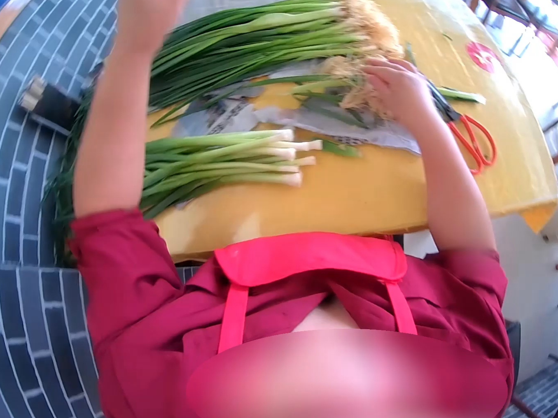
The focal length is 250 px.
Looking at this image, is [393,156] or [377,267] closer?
[377,267]

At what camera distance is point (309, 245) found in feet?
0.92

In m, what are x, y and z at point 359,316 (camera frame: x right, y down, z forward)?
(0.071, 0.096, 0.203)

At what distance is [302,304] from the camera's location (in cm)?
21.7

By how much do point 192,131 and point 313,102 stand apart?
229mm

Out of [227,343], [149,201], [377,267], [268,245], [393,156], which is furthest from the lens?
[149,201]

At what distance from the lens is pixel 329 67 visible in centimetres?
38.5

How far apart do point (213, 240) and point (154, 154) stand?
210 mm

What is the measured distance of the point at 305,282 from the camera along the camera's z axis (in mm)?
241

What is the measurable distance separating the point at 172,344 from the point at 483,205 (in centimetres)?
38.6

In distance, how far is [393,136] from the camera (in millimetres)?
354

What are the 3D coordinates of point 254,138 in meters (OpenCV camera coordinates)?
(-0.037, -0.102, 0.358)

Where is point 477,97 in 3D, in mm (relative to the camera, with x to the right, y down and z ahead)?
(354, -206, 317)

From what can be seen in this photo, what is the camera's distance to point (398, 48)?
1.178ft

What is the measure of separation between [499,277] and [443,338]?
15.5cm

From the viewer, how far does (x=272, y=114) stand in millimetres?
392

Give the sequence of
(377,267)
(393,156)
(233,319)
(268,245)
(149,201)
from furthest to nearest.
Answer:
(149,201)
(393,156)
(268,245)
(377,267)
(233,319)

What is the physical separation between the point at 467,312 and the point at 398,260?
0.350 ft

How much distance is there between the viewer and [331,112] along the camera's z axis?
0.39 metres

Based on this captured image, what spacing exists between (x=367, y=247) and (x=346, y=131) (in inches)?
7.37

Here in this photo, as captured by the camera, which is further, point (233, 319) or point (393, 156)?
point (393, 156)

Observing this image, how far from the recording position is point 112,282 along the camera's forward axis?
7.65 inches

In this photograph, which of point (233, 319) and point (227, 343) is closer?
point (227, 343)
